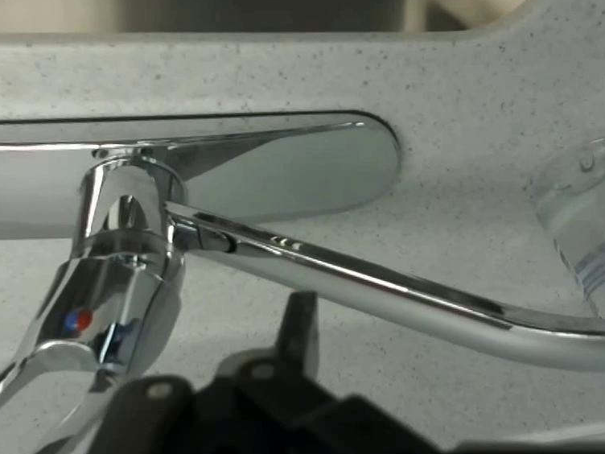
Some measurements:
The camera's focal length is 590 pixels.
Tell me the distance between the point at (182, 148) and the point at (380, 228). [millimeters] 126 millimeters.
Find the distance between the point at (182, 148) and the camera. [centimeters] 27.4 centimeters.
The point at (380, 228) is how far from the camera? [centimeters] 34.2 centimeters.
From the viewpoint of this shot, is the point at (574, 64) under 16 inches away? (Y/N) Y.
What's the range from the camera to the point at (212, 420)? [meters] 0.112 meters.
